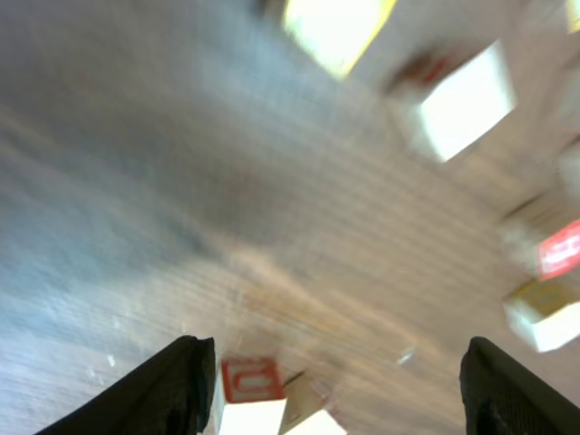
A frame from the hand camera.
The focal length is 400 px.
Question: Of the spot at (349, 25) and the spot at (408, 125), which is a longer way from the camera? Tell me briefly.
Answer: It's the spot at (408, 125).

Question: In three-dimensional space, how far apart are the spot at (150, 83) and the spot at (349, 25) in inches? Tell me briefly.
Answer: Roughly 2.8 in.

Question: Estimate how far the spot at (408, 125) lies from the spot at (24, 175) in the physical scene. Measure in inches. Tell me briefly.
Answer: That's roughly 5.9 in.

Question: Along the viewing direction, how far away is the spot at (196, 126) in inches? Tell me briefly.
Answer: About 6.1 in from the camera.

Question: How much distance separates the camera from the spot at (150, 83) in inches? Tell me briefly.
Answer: 5.7 in.

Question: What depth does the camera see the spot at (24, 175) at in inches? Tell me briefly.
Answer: The depth is 5.8 in.

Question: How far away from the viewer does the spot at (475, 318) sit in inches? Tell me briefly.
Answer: The depth is 9.7 in.

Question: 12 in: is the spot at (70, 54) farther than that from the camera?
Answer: No

